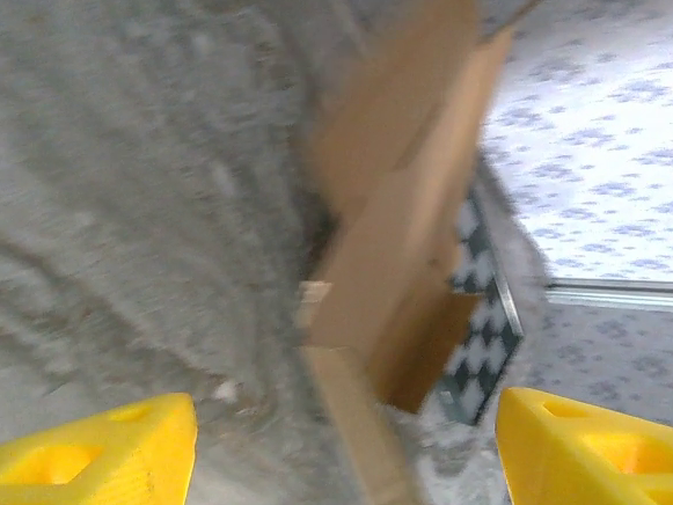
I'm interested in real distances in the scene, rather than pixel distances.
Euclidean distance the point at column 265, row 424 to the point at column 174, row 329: 130 millimeters
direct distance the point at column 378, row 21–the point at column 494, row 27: 124 millimeters
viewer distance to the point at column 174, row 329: 353 millimeters
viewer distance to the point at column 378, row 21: 496 millimeters
